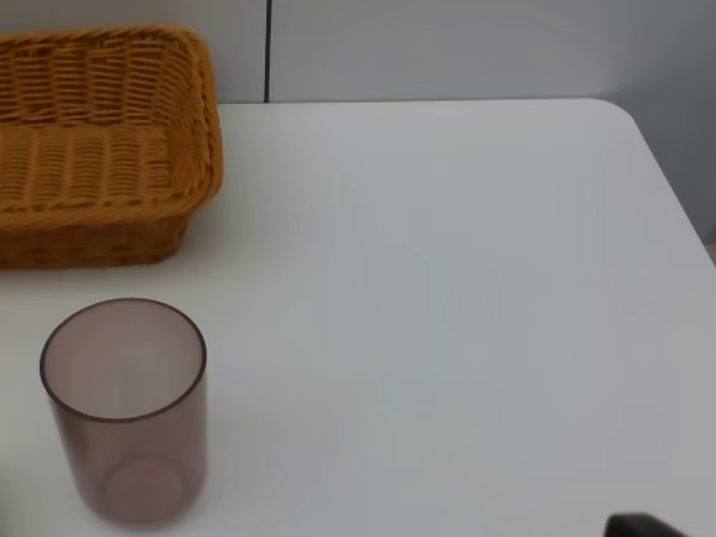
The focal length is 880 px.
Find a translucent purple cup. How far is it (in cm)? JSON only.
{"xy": [122, 366], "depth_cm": 40.8}
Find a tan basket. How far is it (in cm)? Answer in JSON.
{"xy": [40, 148], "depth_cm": 64.6}
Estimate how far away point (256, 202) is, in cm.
61.0
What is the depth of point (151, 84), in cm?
64.2
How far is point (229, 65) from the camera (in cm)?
67.2
